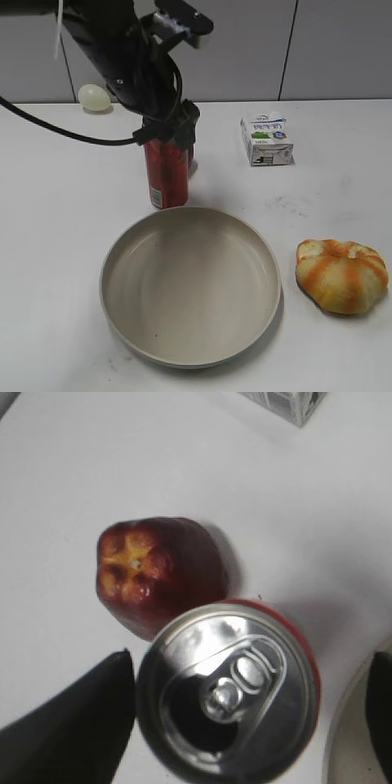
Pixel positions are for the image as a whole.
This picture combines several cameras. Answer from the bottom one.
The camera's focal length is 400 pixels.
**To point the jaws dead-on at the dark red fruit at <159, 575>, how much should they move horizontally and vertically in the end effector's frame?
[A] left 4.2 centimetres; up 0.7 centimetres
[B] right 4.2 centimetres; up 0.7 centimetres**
[A]

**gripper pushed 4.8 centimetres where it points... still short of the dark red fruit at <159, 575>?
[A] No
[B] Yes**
[B]

